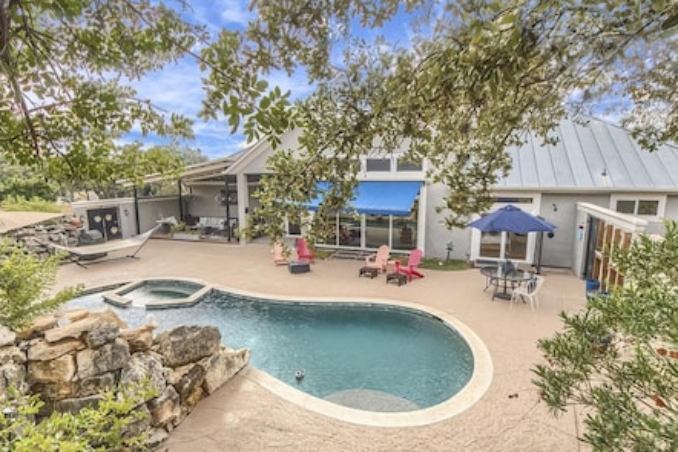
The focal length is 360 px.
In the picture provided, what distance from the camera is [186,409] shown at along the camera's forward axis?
7574 mm

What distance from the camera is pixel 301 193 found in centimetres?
448

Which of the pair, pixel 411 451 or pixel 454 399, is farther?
pixel 454 399

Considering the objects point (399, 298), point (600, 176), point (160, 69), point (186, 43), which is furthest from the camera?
point (600, 176)

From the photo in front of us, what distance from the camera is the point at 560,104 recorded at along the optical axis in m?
6.56

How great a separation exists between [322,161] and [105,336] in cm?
580

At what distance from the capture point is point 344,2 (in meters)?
4.48

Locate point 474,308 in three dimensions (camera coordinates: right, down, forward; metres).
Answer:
(5.13, 3.14, 13.67)

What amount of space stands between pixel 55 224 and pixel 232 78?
2542 centimetres

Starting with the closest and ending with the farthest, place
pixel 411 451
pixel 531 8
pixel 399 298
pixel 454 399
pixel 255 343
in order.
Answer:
pixel 531 8
pixel 411 451
pixel 454 399
pixel 255 343
pixel 399 298

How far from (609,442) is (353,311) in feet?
38.3

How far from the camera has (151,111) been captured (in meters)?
4.90

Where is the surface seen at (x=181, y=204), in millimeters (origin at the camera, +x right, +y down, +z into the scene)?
(-14217, -1954, 32007)

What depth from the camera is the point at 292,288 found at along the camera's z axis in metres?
16.3

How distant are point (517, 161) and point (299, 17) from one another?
712 inches

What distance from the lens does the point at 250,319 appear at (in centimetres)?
1417

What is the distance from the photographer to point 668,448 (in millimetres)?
2779

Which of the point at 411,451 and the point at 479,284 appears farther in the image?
the point at 479,284

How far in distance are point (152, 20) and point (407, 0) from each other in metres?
3.28

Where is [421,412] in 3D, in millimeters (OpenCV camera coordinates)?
(1763, 4045, 7785)

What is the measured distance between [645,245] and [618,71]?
14.9ft

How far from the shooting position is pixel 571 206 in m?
18.2

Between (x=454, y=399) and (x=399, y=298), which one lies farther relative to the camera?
(x=399, y=298)
